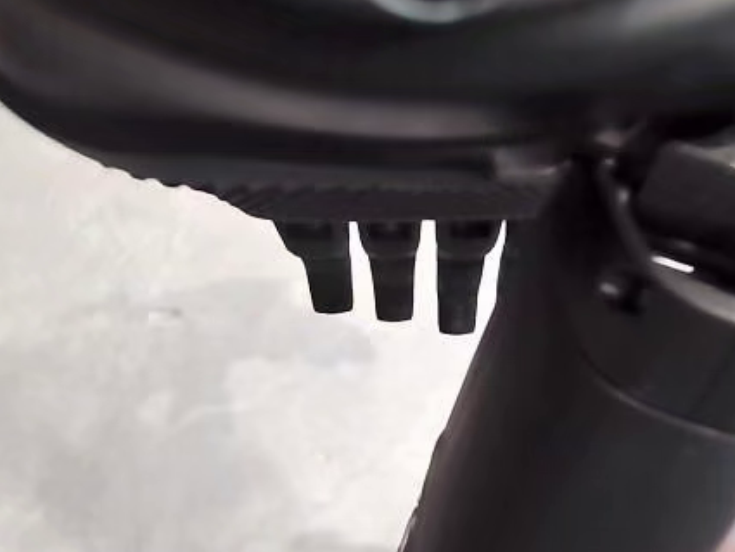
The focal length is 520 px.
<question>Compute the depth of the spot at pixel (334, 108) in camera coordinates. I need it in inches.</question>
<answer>2 inches</answer>
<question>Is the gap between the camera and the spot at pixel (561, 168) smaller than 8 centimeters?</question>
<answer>yes</answer>
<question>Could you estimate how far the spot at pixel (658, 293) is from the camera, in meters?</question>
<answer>0.05 meters</answer>
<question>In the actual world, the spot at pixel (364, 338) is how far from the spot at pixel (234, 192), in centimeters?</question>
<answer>27 centimeters</answer>
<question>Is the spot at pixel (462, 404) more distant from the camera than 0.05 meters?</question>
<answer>yes</answer>
